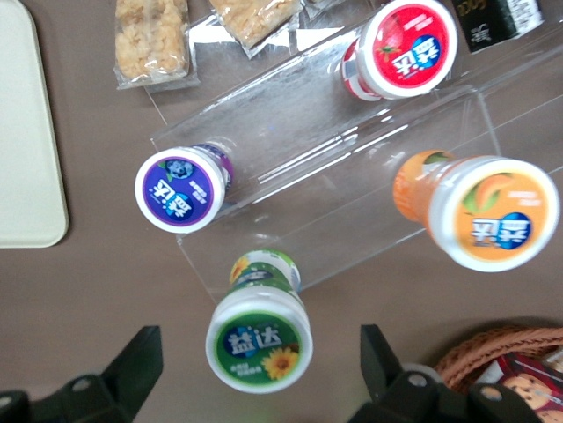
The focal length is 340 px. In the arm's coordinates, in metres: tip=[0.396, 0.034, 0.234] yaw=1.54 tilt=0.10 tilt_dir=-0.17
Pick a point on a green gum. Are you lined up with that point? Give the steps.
Green gum: pixel (259, 338)
Where the gripper would land: (266, 315)
Gap right in the picture ~ -0.004 m
Gap up in the picture ~ -0.012 m
Picture right, in the arm's axes = (cos(yaw), sin(yaw)) = (cos(1.54), sin(1.54)) = (0.031, 1.000)
Picture up, in the arm's axes = (-sin(yaw), cos(yaw)) = (-1.000, 0.031)
Move = gap right * picture right + gap up * picture up = -0.004 * (0.031, 1.000) + (-0.012) * (-1.000, 0.031) = (0.012, -0.004) m
New position = tip + move = (0.396, 0.034) + (0.012, -0.004) = (0.408, 0.030) m
Length of the move = sqrt(0.012**2 + (-0.004)**2) = 0.013 m
Lined up (within 0.02 m)? 0.013 < 0.02, so yes
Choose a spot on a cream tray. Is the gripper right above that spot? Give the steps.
Cream tray: pixel (26, 131)
Where the gripper would land: (266, 315)
Gap right in the picture ~ -0.277 m
Gap up in the picture ~ 0.096 m
Picture right, in the arm's axes = (cos(yaw), sin(yaw)) = (cos(1.54), sin(1.54)) = (0.031, 1.000)
Picture up, in the arm's axes = (-sin(yaw), cos(yaw)) = (-1.000, 0.031)
Move = gap right * picture right + gap up * picture up = -0.277 * (0.031, 1.000) + 0.096 * (-1.000, 0.031) = (-0.105, -0.274) m
New position = tip + move = (0.396, 0.034) + (-0.105, -0.274) = (0.291, -0.240) m
Length of the move = sqrt((-0.105)**2 + (-0.274)**2) = 0.293 m
Lined up (within 0.02 m)? 0.293 >= 0.02, so no
